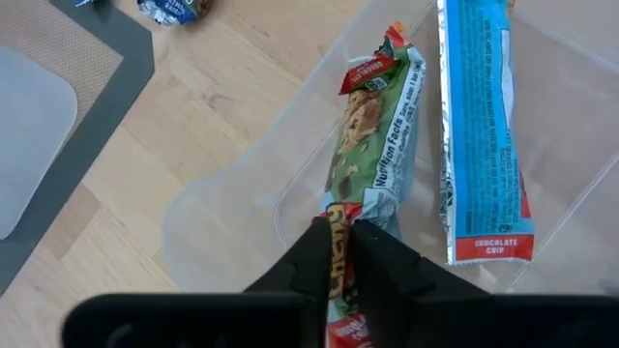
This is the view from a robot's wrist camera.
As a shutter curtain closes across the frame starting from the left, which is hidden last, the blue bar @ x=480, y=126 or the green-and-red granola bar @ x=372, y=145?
the blue bar
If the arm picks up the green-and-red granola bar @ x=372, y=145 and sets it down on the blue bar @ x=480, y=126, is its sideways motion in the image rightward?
yes
